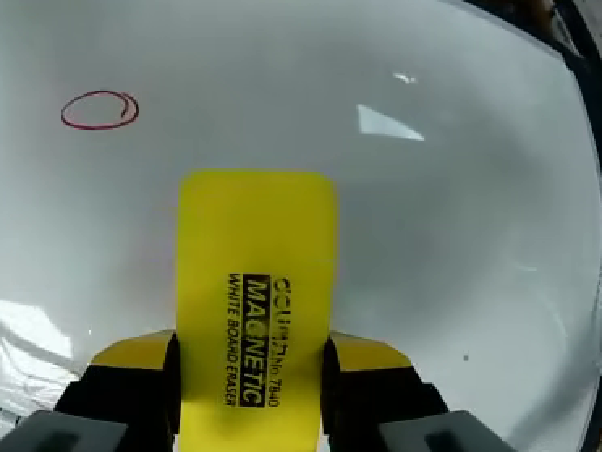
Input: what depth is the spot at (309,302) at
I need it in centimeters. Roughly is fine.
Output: It's roughly 10 centimeters from the lens.
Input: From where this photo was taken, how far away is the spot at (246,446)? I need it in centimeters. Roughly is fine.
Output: Depth: 9 centimeters.
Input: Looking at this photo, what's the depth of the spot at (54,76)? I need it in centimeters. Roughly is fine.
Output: Around 15 centimeters.
